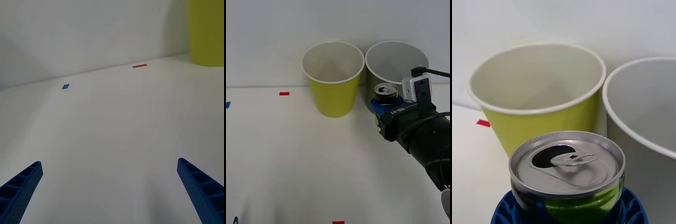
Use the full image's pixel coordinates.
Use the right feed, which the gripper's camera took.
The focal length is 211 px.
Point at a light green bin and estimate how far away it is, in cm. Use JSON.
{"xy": [538, 92], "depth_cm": 44.2}
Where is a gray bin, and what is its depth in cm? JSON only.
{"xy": [659, 123], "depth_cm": 39.2}
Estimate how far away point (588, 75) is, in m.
0.362
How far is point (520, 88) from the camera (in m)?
0.421
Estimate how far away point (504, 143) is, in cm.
33.1
